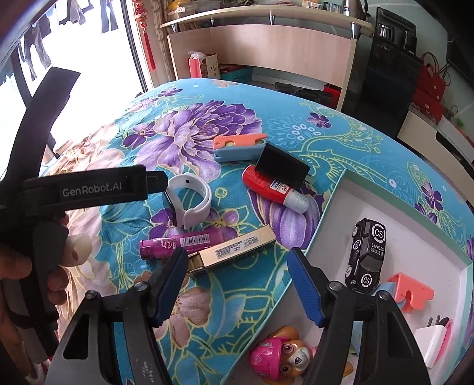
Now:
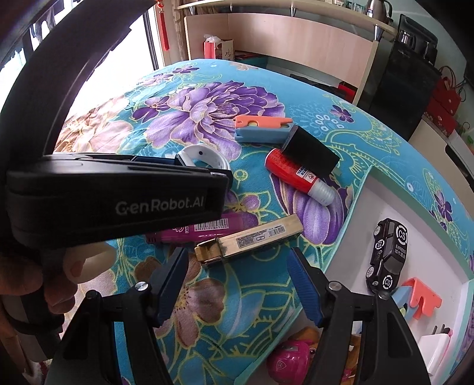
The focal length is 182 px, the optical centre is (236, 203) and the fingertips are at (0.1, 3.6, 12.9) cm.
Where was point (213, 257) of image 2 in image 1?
[196, 267]
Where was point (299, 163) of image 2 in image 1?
[272, 177]
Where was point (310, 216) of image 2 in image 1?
[286, 225]
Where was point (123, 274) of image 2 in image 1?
[124, 287]
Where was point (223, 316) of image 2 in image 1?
[210, 318]
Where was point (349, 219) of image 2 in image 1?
[319, 225]
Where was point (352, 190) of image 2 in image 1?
[328, 195]
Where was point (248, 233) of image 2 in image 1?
[226, 245]
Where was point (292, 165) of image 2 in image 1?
[265, 180]
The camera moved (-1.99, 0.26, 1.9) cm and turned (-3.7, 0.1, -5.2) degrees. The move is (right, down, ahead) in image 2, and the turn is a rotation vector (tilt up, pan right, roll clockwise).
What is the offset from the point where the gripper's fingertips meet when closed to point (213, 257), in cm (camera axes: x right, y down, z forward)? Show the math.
In image 1: (196, 267)
Lens distortion: small
With the camera's turn undone = (196, 267) rotated by (3.7, -0.1, 5.2) degrees = (191, 250)
Shift in x = 191 - 213 = -22 px
Pixels from centre = 191 - 236 = -45 px
Depth = (focal length * move right - pixels from centre * move ahead) / shift = (182 * (-1.99) - (-45) * 1.9) / (-22) = (-362.18 - (-85.5)) / (-22) = -276.68 / (-22) = 12.6 cm
Right of the camera = (x - centre x) * depth / focal length = (213 - 236) * 12.6 / 182 = -1.6 cm
Down from the camera = (y - centre y) * depth / focal length = (257 - 203) * 12.6 / 182 = 3.7 cm
Offset = (right, down, depth) - fingertips = (-1.6, 3.7, 12.6) - (0.1, 3.6, 12.9) = (-1.7, 0.1, -0.3) cm
If I closed now, would that point be between the fingertips? yes
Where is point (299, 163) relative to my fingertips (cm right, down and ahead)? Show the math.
In image 1: (272, 177)
Lens distortion: too large to triangulate
Depth ~ 16.2 cm
Right of the camera ~ 6.0 cm
Down from the camera ~ -3.8 cm
Offset = (right, down, depth) - fingertips = (6.0, -3.8, 16.2) - (0.1, 3.6, 12.9) = (5.9, -7.4, 3.3) cm
If I closed now, would that point be between the fingertips? no
